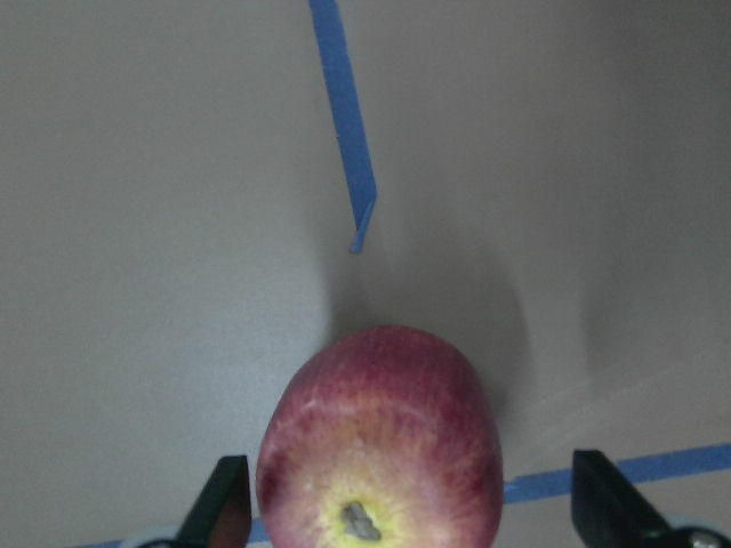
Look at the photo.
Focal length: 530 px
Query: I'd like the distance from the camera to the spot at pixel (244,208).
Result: Around 193 millimetres.
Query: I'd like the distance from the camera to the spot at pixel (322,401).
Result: Around 140 millimetres.
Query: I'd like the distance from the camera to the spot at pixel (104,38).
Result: Around 190 millimetres.
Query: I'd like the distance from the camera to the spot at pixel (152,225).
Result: Around 197 millimetres.
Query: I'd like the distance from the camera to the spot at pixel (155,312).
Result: Around 201 millimetres.
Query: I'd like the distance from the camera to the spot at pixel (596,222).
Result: Around 182 millimetres.
